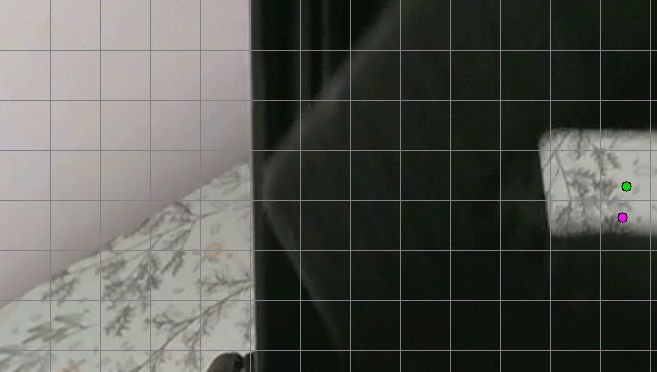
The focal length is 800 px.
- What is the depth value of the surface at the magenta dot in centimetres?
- 37 cm
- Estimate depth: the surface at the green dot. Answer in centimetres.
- 38 cm
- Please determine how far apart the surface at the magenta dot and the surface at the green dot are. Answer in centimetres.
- 2 cm
